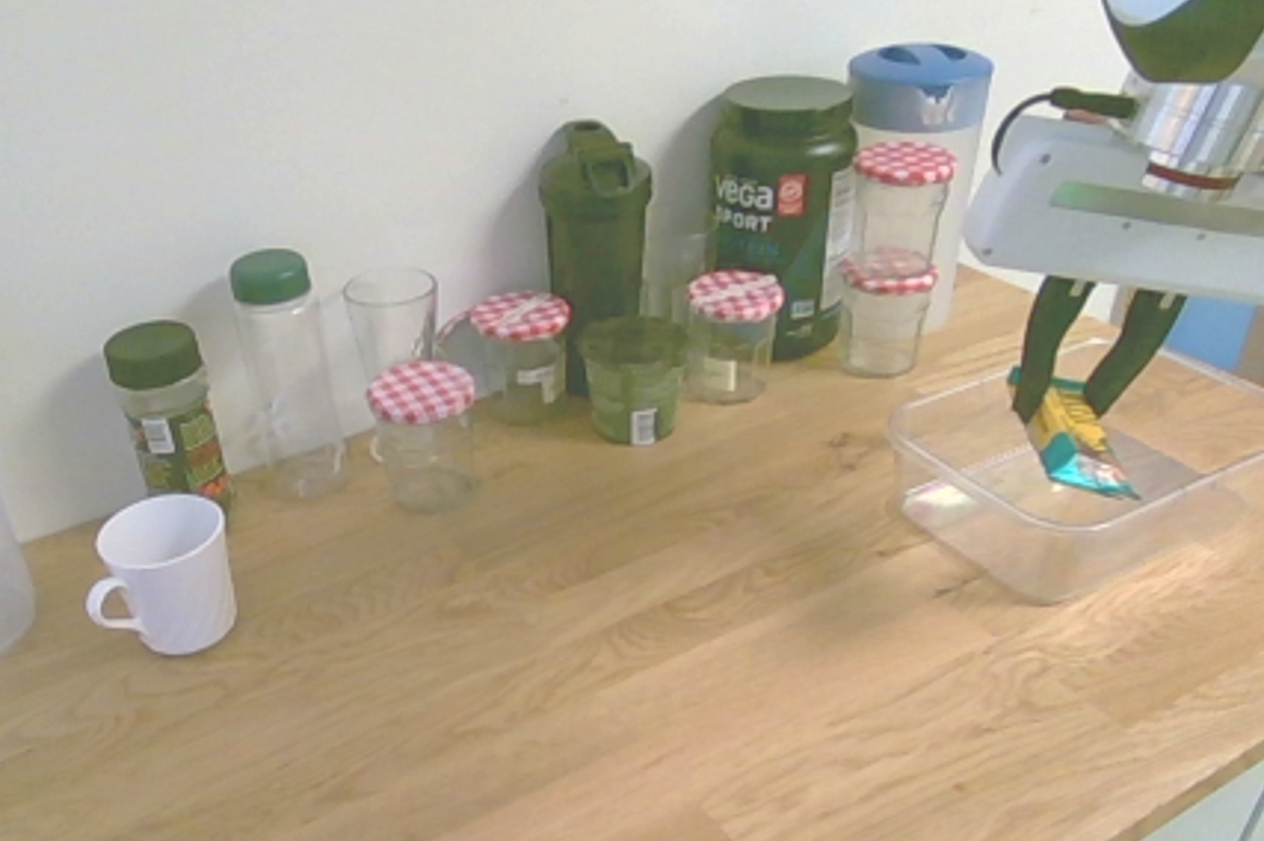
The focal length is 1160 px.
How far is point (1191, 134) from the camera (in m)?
0.589
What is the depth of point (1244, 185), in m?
0.622
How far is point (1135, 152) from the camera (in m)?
0.614
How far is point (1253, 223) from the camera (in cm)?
63.9
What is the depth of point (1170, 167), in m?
0.612
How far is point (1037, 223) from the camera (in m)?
0.639
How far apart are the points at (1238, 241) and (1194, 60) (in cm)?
20.8
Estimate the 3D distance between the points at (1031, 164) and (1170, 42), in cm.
14.0
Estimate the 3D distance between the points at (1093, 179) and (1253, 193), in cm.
8.6
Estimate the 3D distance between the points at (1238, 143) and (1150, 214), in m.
0.057
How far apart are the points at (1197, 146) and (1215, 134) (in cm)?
0.9
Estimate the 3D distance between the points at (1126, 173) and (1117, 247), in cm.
4.2
